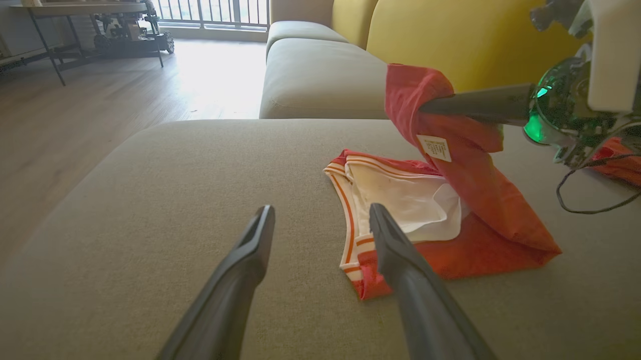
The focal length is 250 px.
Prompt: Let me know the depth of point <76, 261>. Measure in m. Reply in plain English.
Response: Relative to the camera, point <76, 261> sits at a depth of 0.212m.

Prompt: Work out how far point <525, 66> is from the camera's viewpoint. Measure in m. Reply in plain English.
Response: The z-distance from the camera to point <525, 66> is 0.636m.

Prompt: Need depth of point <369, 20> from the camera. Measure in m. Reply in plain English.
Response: In this image, the depth of point <369, 20> is roughly 1.532m.

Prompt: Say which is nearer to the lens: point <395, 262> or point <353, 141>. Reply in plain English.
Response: Of point <395, 262> and point <353, 141>, nearest the camera position is point <395, 262>.

